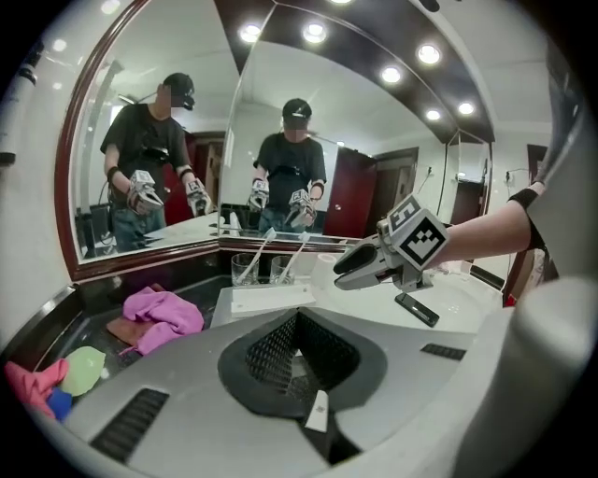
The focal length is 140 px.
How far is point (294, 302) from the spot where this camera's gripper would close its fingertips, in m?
0.207

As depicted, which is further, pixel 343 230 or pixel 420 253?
pixel 343 230

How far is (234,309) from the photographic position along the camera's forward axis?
0.805 ft

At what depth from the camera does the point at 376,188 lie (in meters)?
1.993

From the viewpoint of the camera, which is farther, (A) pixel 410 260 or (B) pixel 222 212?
(B) pixel 222 212

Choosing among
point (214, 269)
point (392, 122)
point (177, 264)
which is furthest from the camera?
point (392, 122)

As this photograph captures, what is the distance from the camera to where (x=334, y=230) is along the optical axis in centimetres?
207.0

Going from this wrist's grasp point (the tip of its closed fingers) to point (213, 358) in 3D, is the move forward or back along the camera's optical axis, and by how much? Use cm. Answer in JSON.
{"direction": "back", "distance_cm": 6.7}

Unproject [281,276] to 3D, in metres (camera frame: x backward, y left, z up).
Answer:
(-0.402, 0.039, -0.119)

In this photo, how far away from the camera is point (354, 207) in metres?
2.038

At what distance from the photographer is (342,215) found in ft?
6.643

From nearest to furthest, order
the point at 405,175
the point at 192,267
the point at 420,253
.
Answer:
1. the point at 420,253
2. the point at 192,267
3. the point at 405,175

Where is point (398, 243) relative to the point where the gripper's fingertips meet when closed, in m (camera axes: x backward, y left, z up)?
(-0.048, -0.125, 0.044)

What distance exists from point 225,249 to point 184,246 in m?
0.117

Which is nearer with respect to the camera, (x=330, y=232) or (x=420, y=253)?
(x=420, y=253)

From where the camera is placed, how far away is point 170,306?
0.217 meters

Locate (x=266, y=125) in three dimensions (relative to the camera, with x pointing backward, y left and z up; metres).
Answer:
(-1.417, 0.339, 1.328)

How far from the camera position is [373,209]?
6.843 feet

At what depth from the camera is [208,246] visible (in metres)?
0.358

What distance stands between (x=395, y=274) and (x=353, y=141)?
223.8cm

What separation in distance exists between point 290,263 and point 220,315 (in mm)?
234

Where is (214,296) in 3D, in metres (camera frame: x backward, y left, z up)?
(-0.330, 0.215, -0.161)

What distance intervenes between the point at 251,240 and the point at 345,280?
0.286m

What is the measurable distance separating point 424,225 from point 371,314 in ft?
1.063

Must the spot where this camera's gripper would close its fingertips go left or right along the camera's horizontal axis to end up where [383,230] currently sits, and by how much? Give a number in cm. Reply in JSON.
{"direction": "right", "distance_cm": 13.9}

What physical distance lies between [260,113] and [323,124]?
806mm

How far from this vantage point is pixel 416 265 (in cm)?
15.8
